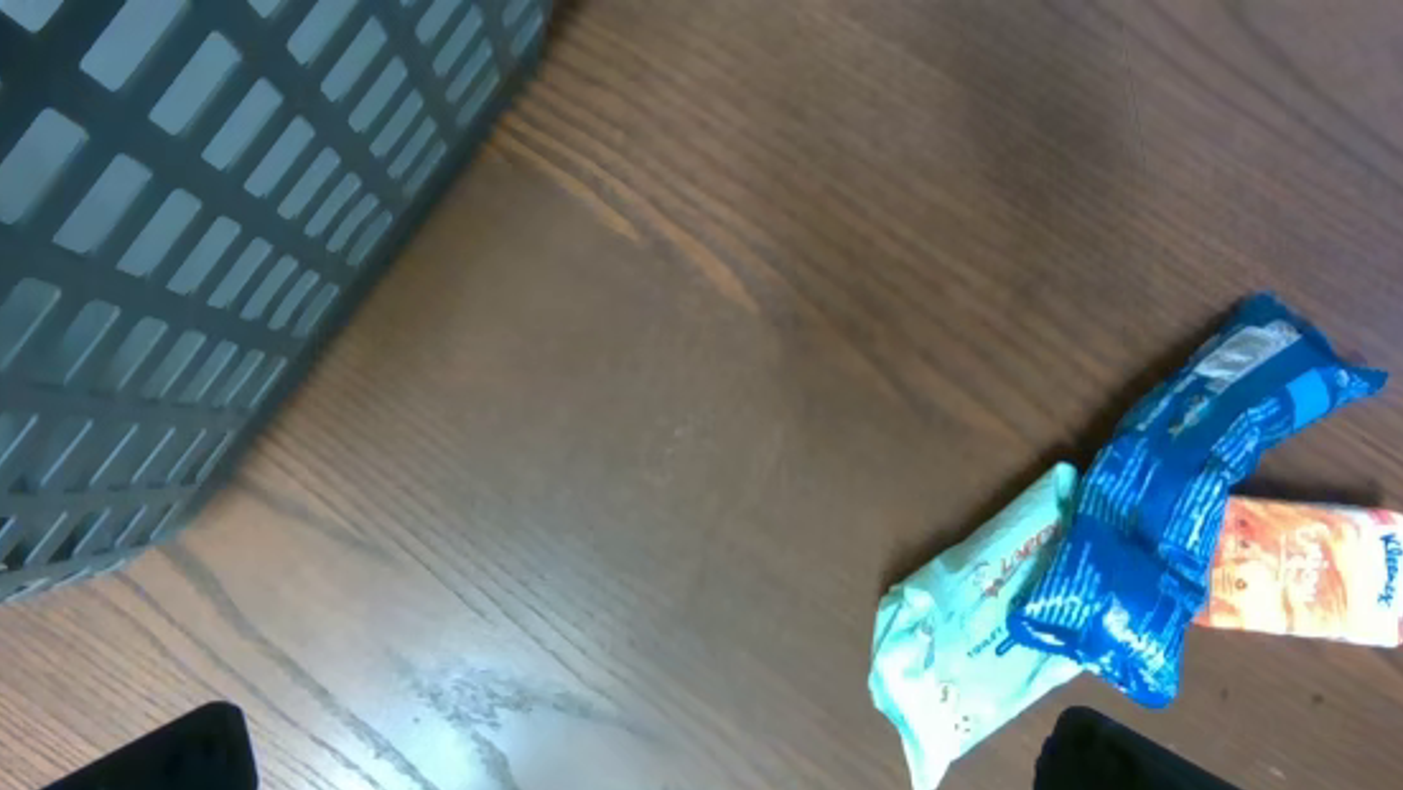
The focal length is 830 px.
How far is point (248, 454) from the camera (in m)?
0.382
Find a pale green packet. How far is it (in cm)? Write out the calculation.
Location: (958, 676)
Edges: (937, 559), (1044, 692)
Size in the image = sqrt((1044 - 937)^2 + (692 - 559)^2) = 171 px
Actual size: about 6.5 cm
Distance = focal length * actual size / size in the image = 830 * 6.5 / 171 = 31.5 cm
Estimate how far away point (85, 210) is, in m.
0.185
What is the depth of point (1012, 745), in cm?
35.6
